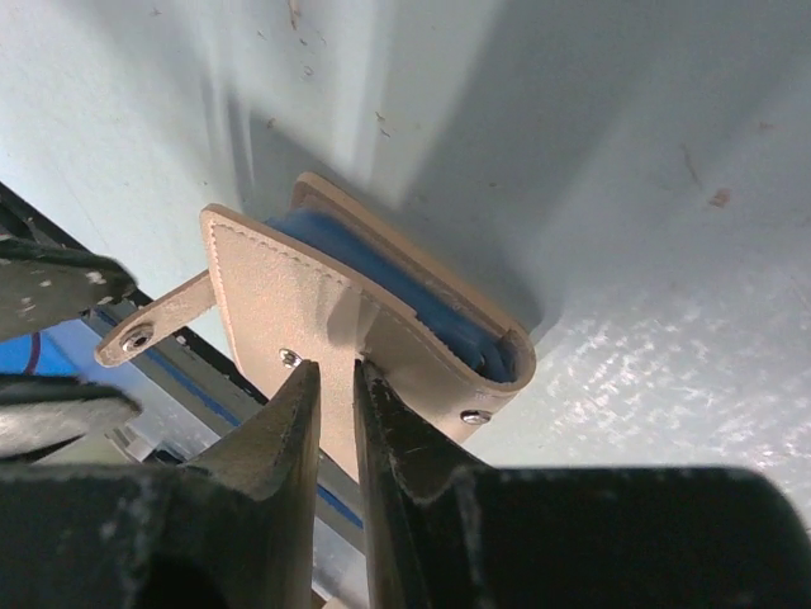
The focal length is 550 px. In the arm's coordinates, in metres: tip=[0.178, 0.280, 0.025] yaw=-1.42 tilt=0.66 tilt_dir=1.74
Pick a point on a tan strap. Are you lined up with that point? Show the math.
Tan strap: at (186, 301)
Going straight down, the gripper lands at: (371, 332)
Error right in the image ≈ -0.046 m
Error up in the image ≈ 0.006 m
Image right, in the arm's axes = (cos(yaw), sin(yaw)) = (cos(-1.42), sin(-1.42)) = (0.150, -0.989)
Image up, in the arm's axes = (-sin(yaw), cos(yaw)) = (0.989, 0.150)
Move = error right × image right + error up × image up = -0.046 × (0.150, -0.989) + 0.006 × (0.989, 0.150) = (-0.001, 0.046) m
Goal = tip + move = (0.178, 0.280) + (-0.001, 0.046) = (0.177, 0.326) m
Distance to move = √((-0.001)² + 0.046²) = 0.046 m
Lined up (within 0.02 m)? 0.046 ≥ 0.02, so no
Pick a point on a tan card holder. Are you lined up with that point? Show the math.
Tan card holder: at (306, 311)
Going straight down, the gripper lands at: (371, 332)
Error right in the image ≈ -0.009 m
Error up in the image ≈ 0.021 m
Image right, in the arm's axes = (cos(yaw), sin(yaw)) = (cos(-1.42), sin(-1.42)) = (0.150, -0.989)
Image up, in the arm's axes = (-sin(yaw), cos(yaw)) = (0.989, 0.150)
Move = error right × image right + error up × image up = -0.009 × (0.150, -0.989) + 0.021 × (0.989, 0.150) = (0.019, 0.012) m
Goal = tip + move = (0.178, 0.280) + (0.019, 0.012) = (0.197, 0.292) m
Distance to move = √(0.019² + 0.012²) = 0.022 m
Lined up (within 0.02 m)? 0.022 ≥ 0.02, so no
